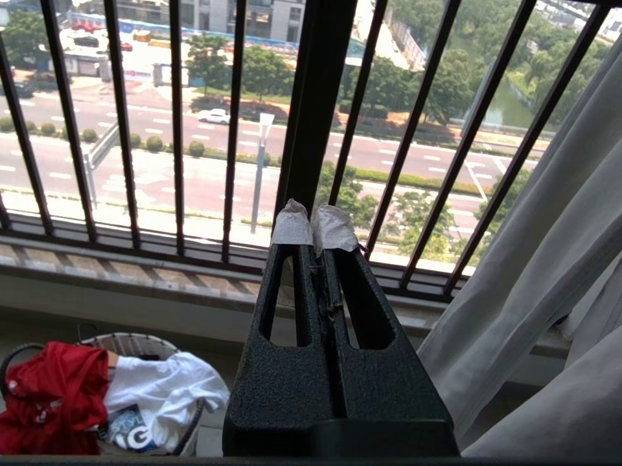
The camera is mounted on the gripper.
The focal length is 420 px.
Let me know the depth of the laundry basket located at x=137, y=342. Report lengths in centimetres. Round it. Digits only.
92
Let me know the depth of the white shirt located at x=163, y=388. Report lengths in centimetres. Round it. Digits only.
82
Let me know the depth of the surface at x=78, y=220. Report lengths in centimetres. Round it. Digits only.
114
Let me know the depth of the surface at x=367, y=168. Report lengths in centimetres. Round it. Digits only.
101
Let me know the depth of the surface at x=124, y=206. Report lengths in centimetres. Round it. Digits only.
110
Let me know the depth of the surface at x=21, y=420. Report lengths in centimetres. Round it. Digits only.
70
